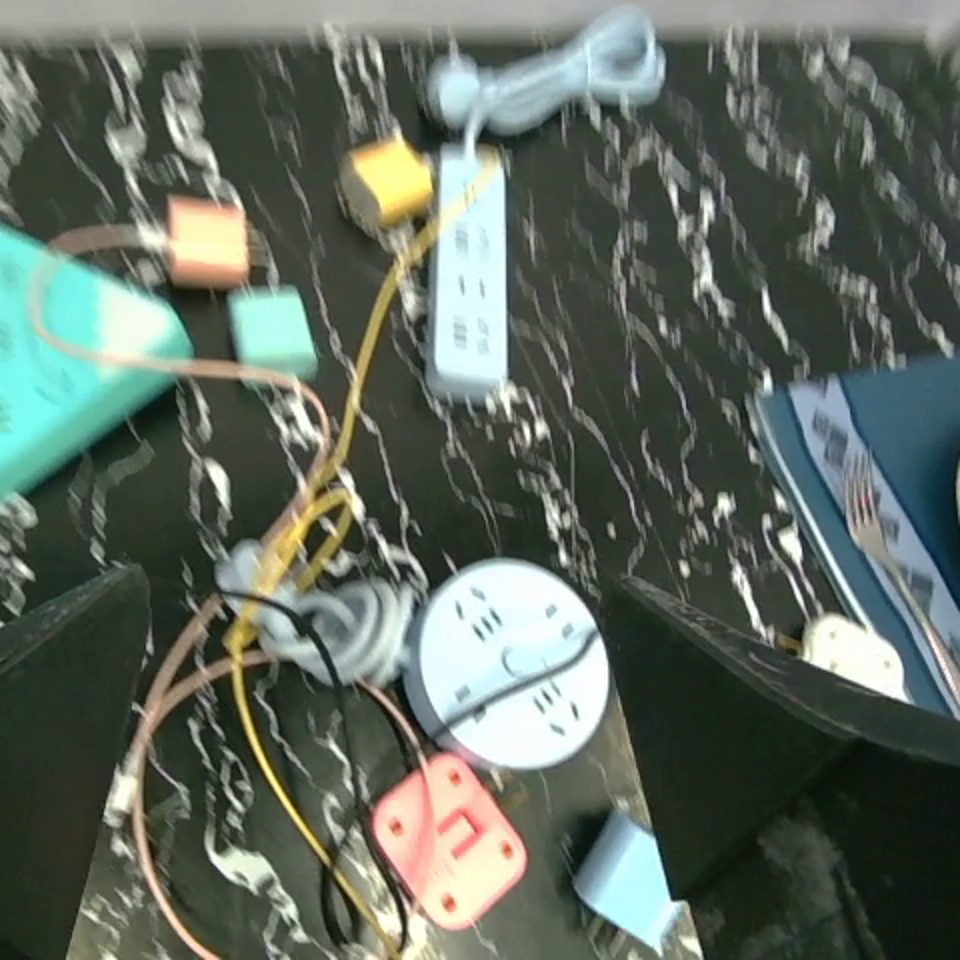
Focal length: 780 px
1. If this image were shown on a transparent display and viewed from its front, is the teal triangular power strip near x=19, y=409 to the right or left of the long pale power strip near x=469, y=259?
left
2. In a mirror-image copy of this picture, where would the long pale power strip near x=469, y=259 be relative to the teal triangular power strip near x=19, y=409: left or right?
left
